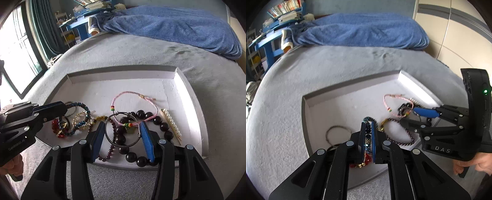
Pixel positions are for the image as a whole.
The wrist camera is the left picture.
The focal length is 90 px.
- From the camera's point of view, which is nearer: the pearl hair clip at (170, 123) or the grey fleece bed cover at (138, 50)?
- Closer: the pearl hair clip
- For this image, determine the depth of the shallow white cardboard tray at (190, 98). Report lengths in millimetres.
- About 128mm.
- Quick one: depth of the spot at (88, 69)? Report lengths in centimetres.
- The spot at (88, 69) sits about 21.8cm away.
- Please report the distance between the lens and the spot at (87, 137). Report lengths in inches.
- I'd estimate 3.4in.
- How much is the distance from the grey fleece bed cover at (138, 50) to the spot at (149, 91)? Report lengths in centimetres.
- approx 23.9cm
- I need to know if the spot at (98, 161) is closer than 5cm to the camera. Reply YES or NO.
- NO
